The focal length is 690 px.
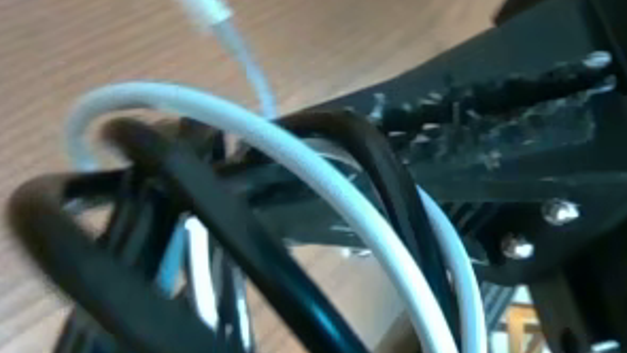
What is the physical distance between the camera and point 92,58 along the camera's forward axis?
0.988 feet

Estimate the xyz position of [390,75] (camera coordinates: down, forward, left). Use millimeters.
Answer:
(-70, 480, -54)

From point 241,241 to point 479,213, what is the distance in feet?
0.247

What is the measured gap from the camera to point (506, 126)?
0.136 m

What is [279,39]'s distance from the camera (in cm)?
38.8

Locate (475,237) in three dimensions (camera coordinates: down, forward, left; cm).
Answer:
(1.4, 15.6, -3.7)

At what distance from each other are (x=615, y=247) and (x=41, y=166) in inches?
8.65

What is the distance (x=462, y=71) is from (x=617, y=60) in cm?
3.4

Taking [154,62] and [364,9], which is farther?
[364,9]

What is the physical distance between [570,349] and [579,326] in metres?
0.010

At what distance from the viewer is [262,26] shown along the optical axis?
376 mm

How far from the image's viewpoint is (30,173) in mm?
286

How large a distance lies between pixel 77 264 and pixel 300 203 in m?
0.057

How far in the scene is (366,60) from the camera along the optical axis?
0.454m

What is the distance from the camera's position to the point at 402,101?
0.139 metres

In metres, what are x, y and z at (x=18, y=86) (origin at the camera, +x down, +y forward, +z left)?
(-0.033, 0.278, 0.105)

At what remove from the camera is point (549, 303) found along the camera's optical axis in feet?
0.554

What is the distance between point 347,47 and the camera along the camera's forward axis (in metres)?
0.438

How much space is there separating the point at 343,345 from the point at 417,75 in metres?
0.075
